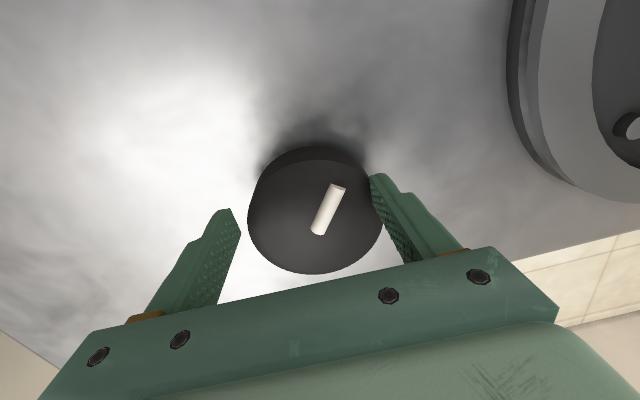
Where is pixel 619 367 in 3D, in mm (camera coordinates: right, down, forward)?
(1839, 1029, 1521)

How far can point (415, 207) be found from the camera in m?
0.107

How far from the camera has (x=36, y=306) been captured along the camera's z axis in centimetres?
21.6

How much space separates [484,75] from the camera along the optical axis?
0.156 meters

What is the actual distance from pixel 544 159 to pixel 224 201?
23.2 cm

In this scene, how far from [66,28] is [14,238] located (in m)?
0.160

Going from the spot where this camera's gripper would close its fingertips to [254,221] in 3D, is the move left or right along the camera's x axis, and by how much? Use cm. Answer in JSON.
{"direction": "left", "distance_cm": 3.0}

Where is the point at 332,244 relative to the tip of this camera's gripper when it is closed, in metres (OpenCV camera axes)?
(0.019, 0.026, 0.013)

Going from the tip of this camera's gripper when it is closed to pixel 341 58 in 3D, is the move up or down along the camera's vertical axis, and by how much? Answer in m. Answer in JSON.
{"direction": "up", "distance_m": 0.086}

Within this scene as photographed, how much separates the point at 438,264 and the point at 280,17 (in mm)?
144

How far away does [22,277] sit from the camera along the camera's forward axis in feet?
0.657

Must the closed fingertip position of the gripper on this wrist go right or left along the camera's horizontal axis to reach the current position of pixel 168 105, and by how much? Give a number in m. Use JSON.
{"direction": "left", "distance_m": 0.081}

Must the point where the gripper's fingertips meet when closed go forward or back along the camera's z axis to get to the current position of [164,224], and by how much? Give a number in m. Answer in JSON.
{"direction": "forward", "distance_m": 0.036}

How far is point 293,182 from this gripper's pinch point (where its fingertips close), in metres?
0.018

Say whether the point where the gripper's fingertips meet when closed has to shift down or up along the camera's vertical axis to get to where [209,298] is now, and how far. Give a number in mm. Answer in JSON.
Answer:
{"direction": "down", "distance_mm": 39}

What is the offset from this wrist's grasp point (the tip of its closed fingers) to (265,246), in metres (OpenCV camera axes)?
(-0.025, 0.027, 0.009)

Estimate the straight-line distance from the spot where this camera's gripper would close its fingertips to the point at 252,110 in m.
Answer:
0.067

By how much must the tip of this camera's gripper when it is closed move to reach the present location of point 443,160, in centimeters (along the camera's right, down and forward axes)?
(10.1, -3.2, 3.0)

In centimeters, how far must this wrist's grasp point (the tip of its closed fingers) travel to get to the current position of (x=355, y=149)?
5.6

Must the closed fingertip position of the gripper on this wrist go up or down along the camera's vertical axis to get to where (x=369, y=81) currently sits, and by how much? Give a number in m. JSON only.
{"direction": "up", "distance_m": 0.076}
